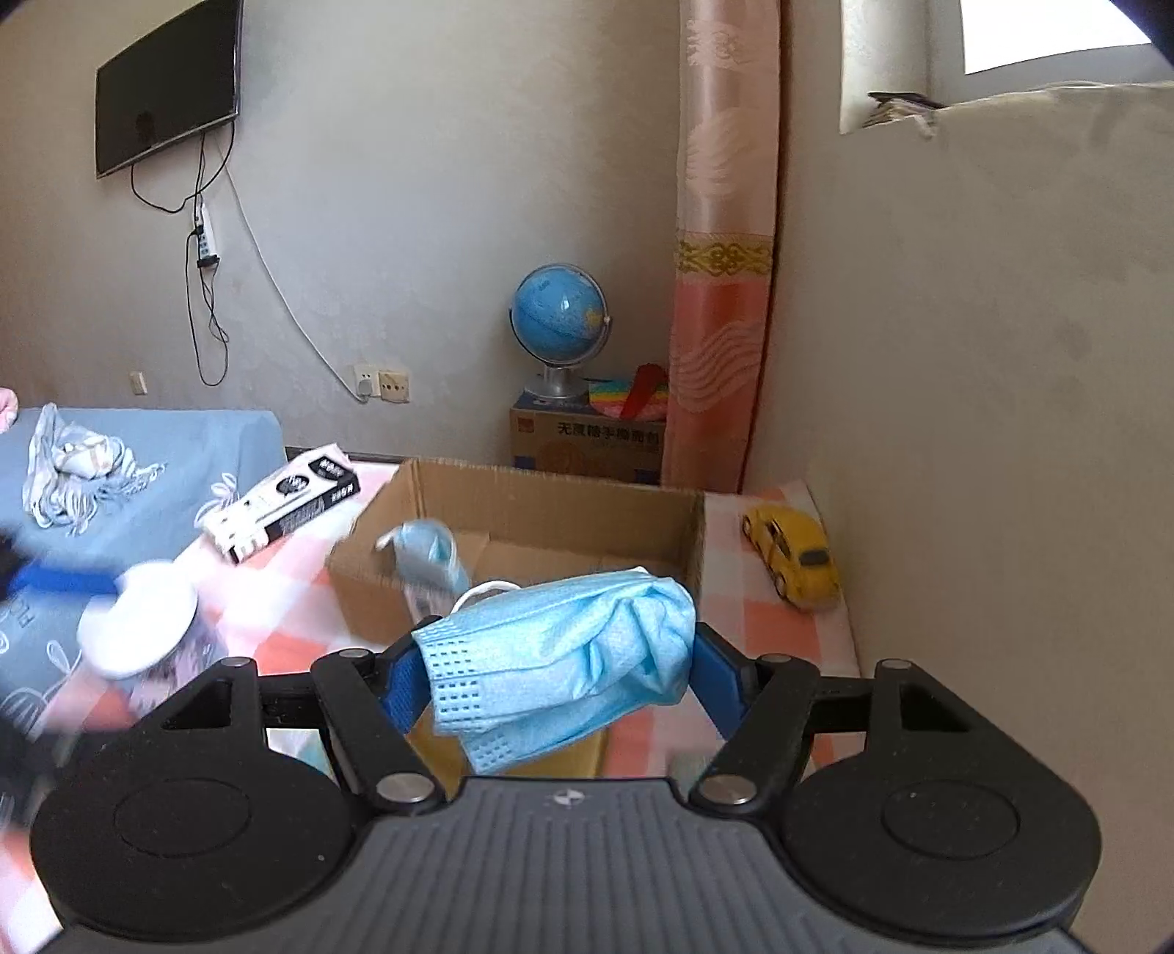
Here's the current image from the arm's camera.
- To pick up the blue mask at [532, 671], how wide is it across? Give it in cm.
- Approximately 4 centimetres.
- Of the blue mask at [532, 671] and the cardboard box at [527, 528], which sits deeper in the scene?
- the cardboard box
